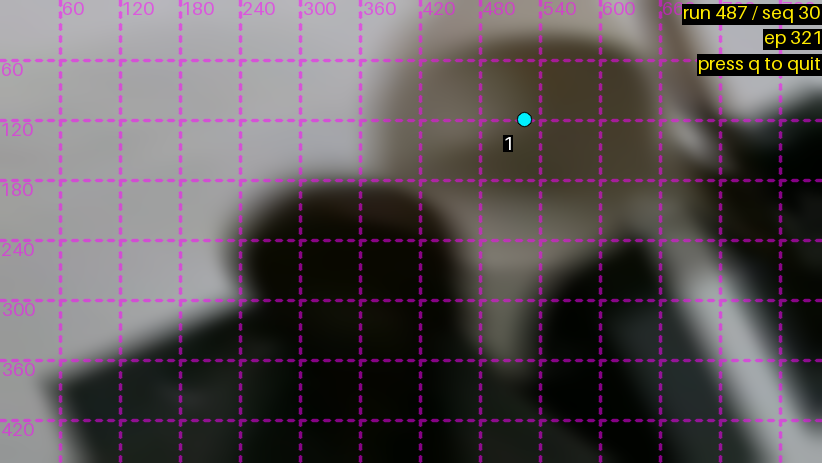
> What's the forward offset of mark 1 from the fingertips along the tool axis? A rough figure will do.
About 23 mm, forward only.
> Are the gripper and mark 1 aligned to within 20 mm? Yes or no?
no
